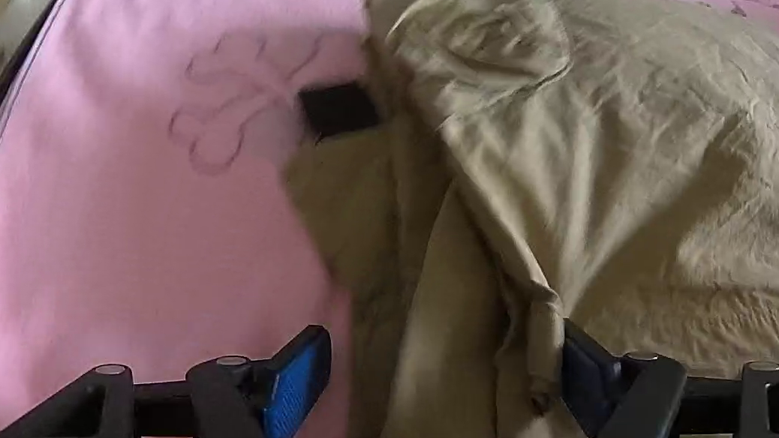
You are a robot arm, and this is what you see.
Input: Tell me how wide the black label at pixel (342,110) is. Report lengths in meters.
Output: 0.027
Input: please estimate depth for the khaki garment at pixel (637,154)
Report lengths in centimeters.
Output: 15.4
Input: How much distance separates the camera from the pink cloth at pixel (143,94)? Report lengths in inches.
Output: 7.9
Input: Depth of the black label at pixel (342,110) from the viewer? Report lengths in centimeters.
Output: 20.0
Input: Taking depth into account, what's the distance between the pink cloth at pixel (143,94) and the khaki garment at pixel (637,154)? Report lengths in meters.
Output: 0.185
